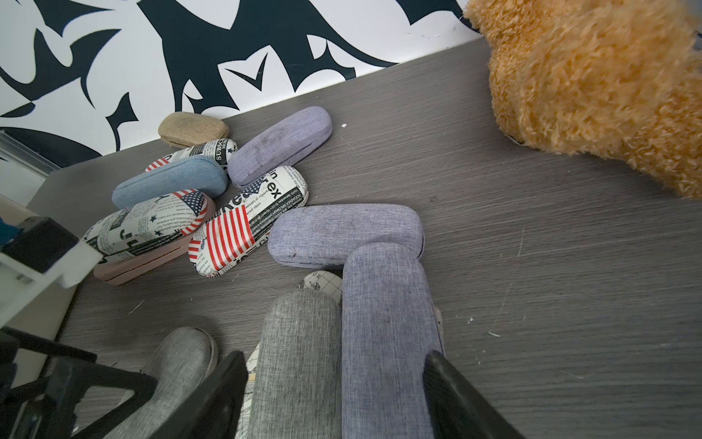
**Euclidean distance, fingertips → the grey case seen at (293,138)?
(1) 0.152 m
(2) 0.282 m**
2

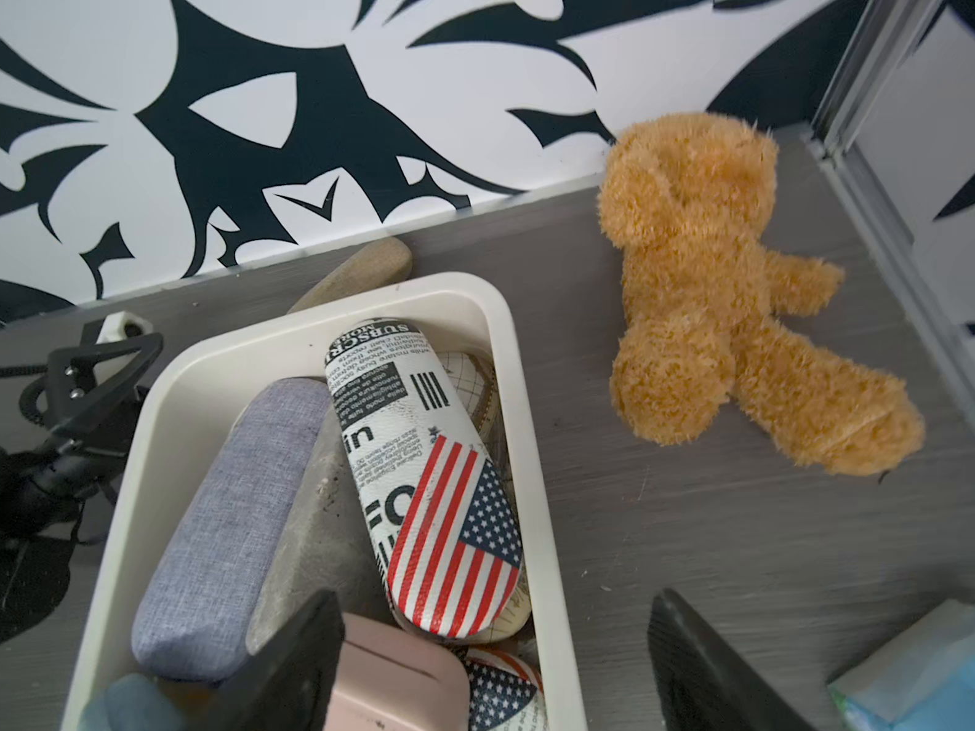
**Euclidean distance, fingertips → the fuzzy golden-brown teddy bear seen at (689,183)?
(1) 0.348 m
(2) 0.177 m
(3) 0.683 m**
1

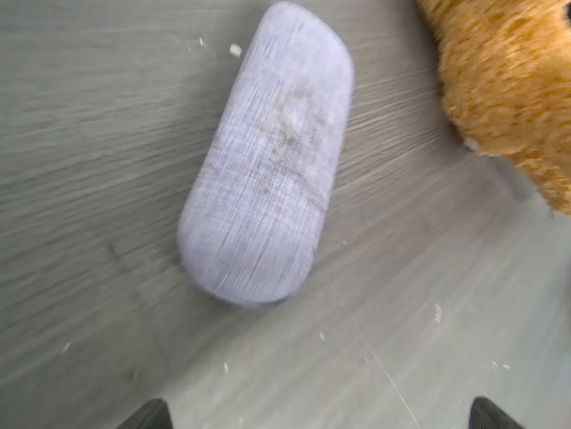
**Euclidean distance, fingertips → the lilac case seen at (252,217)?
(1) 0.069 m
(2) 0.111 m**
1

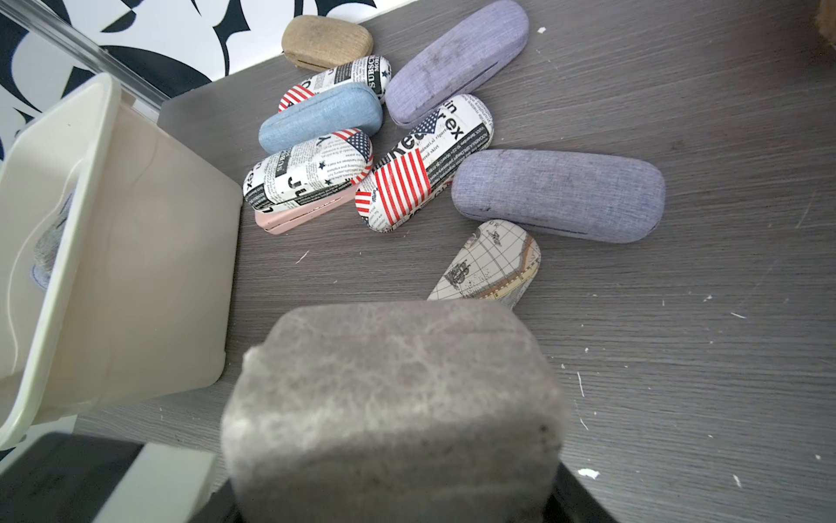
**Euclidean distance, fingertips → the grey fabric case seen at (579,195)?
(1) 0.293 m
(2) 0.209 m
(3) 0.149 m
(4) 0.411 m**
2

